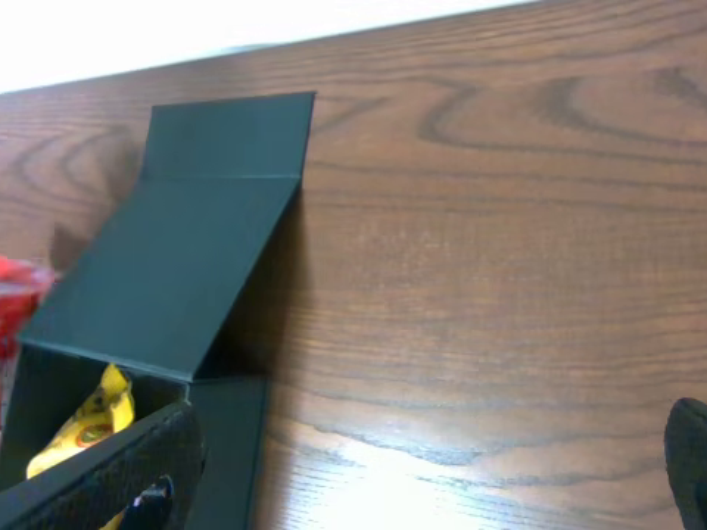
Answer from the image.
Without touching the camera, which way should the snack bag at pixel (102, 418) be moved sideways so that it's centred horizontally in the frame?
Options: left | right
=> right
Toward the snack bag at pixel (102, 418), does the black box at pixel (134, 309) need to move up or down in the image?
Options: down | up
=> down
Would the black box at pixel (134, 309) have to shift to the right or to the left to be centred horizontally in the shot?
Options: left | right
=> right
